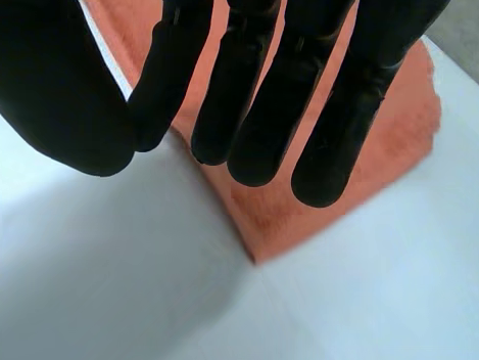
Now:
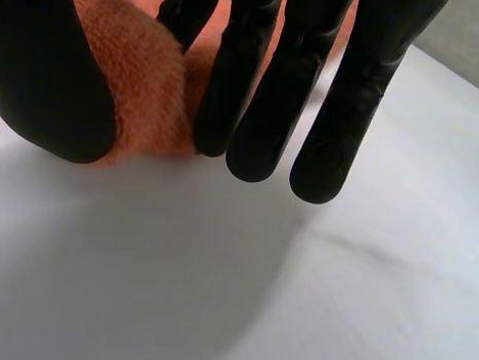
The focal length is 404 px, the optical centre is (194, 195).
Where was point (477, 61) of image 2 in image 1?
[457, 36]
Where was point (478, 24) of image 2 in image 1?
out of view
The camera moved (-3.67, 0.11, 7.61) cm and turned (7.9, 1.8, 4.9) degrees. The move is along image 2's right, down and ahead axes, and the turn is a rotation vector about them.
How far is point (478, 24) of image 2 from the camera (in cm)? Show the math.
Match in image 1: out of view, so can't triangulate
Depth by eye ≈ 50.6 cm
